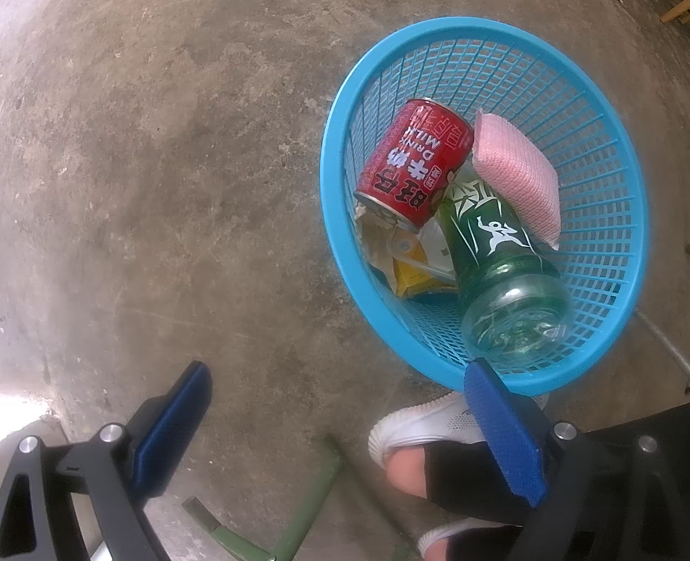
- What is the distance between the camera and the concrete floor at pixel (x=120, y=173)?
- 35 centimetres
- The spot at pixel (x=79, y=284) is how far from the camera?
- 35 centimetres
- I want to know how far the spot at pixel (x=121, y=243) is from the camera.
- 36 centimetres
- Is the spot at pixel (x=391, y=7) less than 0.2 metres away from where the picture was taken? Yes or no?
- no
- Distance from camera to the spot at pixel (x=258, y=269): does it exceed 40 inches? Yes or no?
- no
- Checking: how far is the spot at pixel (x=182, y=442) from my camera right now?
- 9 centimetres
